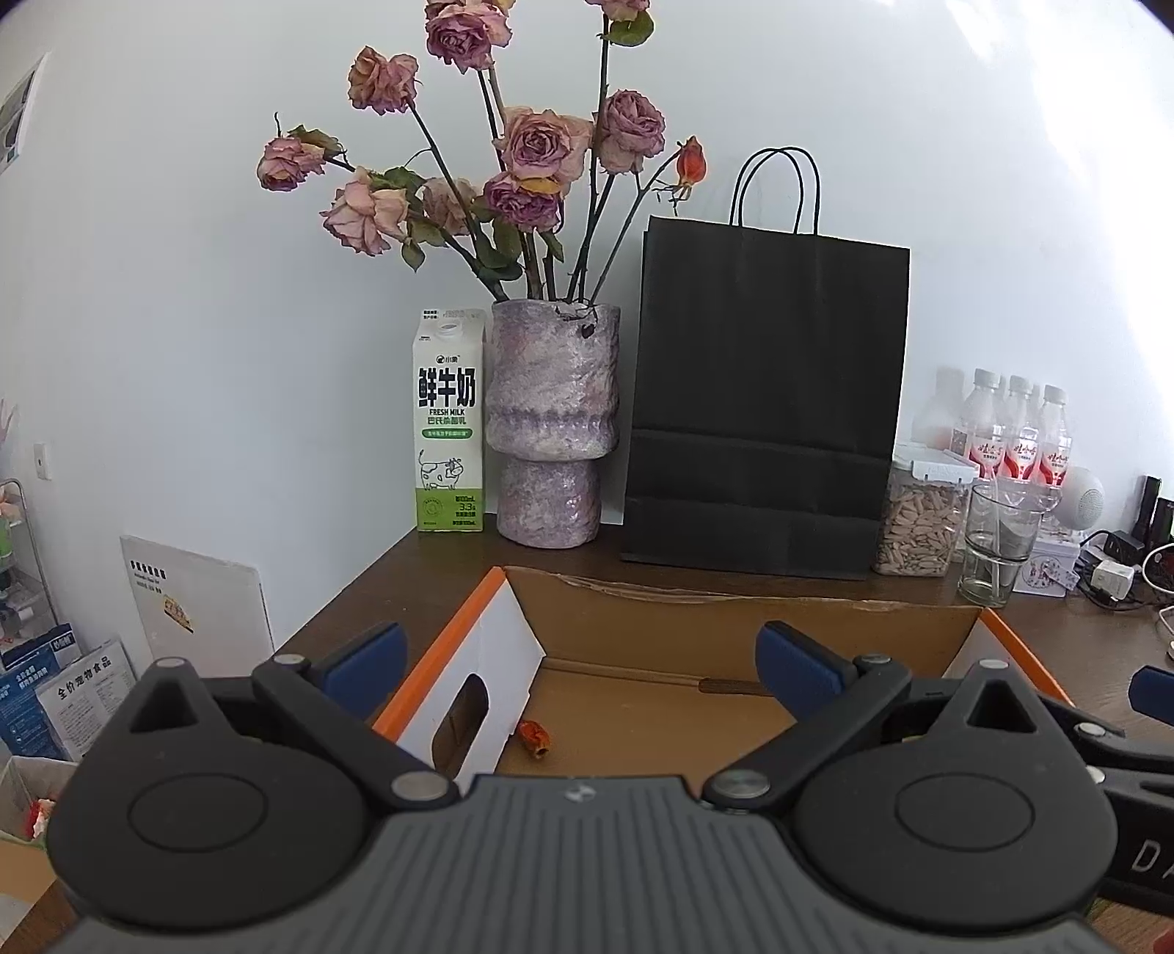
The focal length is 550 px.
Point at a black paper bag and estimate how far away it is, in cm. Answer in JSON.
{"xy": [772, 339], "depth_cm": 46.4}
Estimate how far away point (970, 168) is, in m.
0.45
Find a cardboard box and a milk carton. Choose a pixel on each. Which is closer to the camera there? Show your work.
Cardboard box: pixel (646, 680), depth ≈ 34.0 cm
Milk carton: pixel (450, 339), depth ≈ 52.2 cm
Depths: 34.0 < 52.2
Answer: cardboard box
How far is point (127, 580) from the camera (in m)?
0.85
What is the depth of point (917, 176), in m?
0.47
